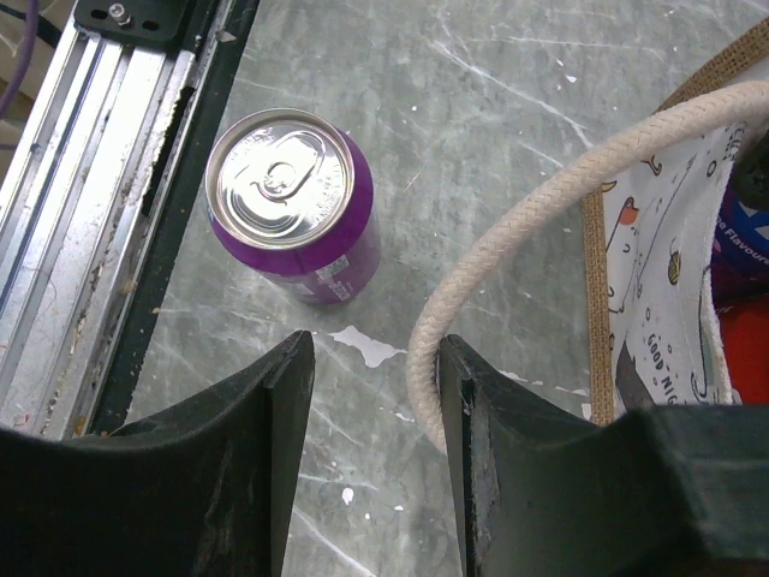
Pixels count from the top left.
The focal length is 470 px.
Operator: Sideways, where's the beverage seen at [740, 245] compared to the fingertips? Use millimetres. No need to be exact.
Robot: Roughly 131 mm to the right.
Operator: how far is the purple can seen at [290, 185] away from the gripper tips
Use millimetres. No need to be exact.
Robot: The fingertips are 65 mm from the purple can seen at [290, 185].
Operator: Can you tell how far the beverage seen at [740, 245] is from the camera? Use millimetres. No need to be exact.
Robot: Around 172 mm.
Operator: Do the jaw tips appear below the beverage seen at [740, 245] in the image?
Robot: Yes.
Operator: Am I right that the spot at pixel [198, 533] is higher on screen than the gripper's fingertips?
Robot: No.
